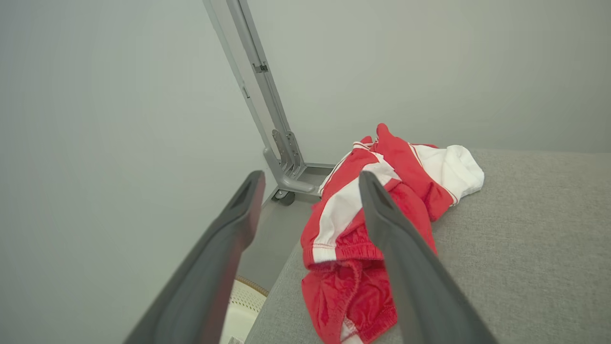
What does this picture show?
A two-fingered gripper points toward a rumpled red and white piece of clothing on a grey surface, with a metal frame on a wheel behind it.
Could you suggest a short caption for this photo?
Crumpled clothing on a grey surface
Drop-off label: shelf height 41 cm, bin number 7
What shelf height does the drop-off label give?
The label gives a shelf height of 41 cm.
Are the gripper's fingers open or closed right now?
Open
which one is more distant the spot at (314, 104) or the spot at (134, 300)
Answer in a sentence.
Of the spot at (314, 104) and the spot at (134, 300), the one farther from the camera is the spot at (314, 104).
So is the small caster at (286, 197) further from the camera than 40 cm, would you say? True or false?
true
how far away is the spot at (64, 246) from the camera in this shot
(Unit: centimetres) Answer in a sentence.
The spot at (64, 246) lies at roughly 34.0 cm from the camera.
